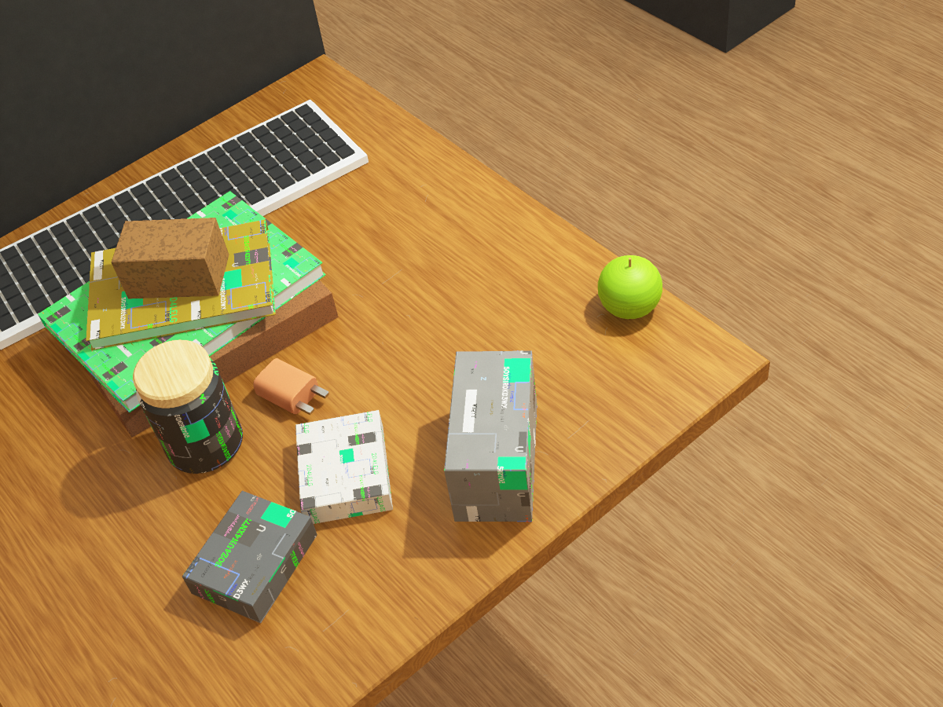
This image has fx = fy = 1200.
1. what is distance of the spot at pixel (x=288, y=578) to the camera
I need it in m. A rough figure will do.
The estimated depth of the spot at pixel (x=288, y=578) from the camera is 1.0 metres.
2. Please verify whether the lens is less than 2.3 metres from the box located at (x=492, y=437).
Yes.
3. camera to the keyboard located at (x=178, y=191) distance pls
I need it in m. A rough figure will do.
Measured from the camera, the keyboard located at (x=178, y=191) is 1.3 metres away.
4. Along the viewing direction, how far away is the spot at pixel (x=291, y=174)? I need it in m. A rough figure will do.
From where the picture was taken, the spot at pixel (x=291, y=174) is about 1.3 metres away.
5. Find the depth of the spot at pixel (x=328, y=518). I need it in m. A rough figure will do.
Along the camera's viewing axis, the spot at pixel (x=328, y=518) is 1.0 metres out.
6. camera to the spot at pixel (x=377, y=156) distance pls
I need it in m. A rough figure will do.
The spot at pixel (x=377, y=156) sits 1.3 metres from the camera.
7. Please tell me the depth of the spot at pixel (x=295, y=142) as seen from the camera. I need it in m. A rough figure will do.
The estimated depth of the spot at pixel (x=295, y=142) from the camera is 1.3 metres.
